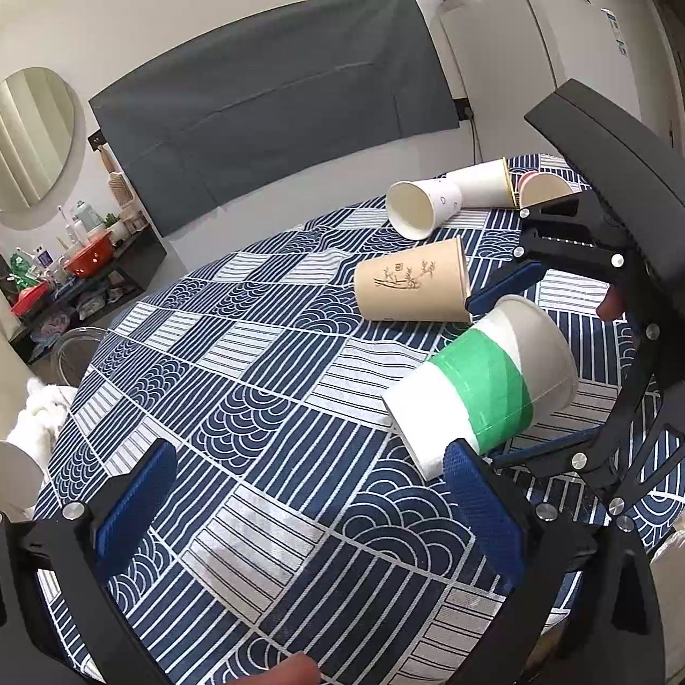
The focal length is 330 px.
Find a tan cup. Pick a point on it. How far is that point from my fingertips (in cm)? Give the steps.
Where the fingertips would meet: at (307, 435), depth ≈ 13.1 cm
Tan cup: at (421, 284), depth ≈ 21.8 cm
Forward = object depth - fingertip depth = 21.8 - 13.1 = 8.7 cm
Right of the fingertips ≈ 7.9 cm
Down from the fingertips ≈ -8.0 cm
Straight-line distance = sqrt(forward^2 + right^2 + down^2) = sqrt(8.7^2 + 7.9^2 + (-8.0)^2) = 14.2 cm
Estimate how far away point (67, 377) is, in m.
0.84
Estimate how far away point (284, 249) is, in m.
0.49
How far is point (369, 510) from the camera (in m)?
0.17
